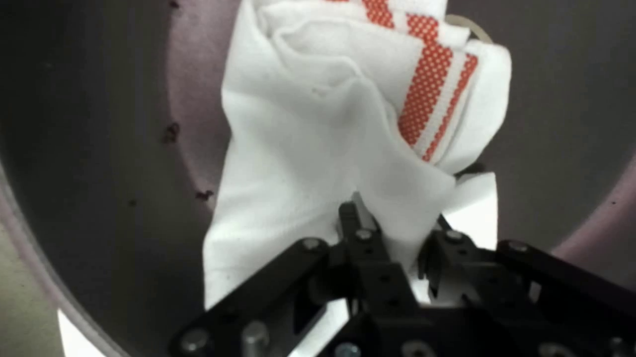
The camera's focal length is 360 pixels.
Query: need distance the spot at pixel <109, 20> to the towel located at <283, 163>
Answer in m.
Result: 0.089 meters
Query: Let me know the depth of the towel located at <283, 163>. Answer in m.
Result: 0.152 meters
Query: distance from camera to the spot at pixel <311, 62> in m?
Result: 0.143 meters
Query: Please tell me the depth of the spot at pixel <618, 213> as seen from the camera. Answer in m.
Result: 0.195 meters
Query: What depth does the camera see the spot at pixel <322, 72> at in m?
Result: 0.144 meters
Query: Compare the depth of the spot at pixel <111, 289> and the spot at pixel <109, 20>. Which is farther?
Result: The spot at pixel <111, 289>
